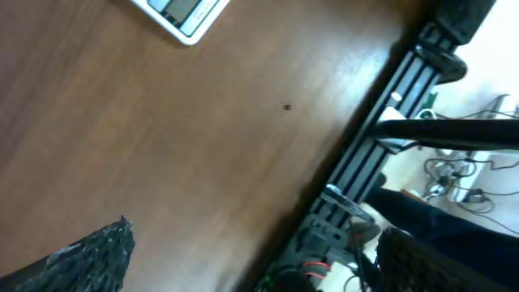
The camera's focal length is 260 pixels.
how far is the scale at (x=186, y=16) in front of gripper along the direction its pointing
25.0 cm

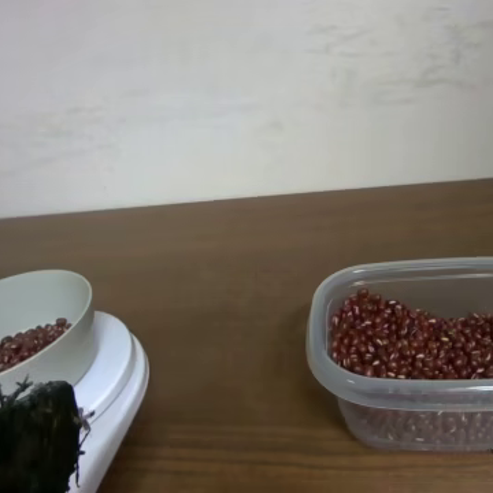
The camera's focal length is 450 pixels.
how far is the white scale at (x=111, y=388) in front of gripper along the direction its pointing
15.5 cm

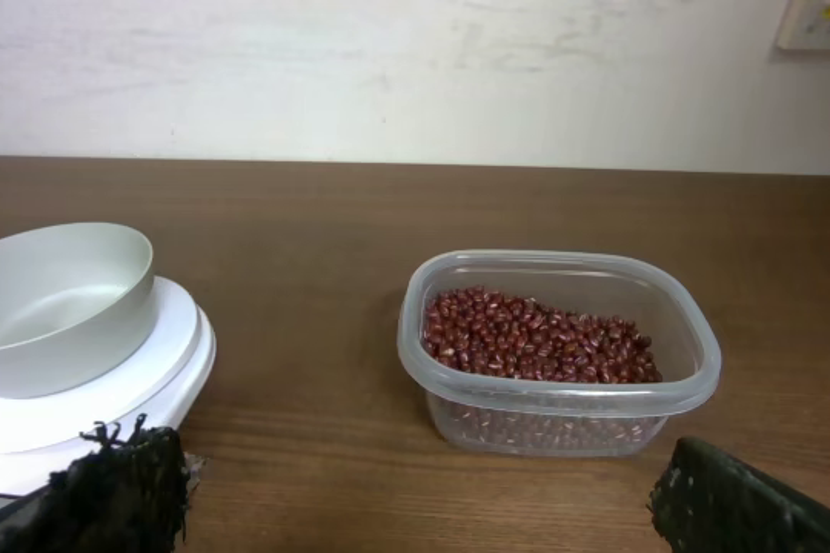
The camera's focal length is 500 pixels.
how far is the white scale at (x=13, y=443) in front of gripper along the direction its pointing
11.8 cm

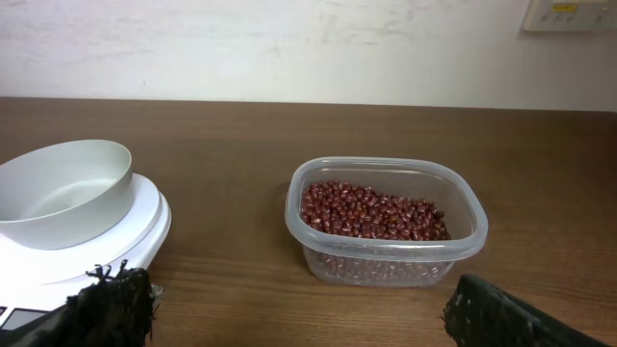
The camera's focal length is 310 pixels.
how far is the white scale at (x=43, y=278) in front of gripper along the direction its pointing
11.8 cm

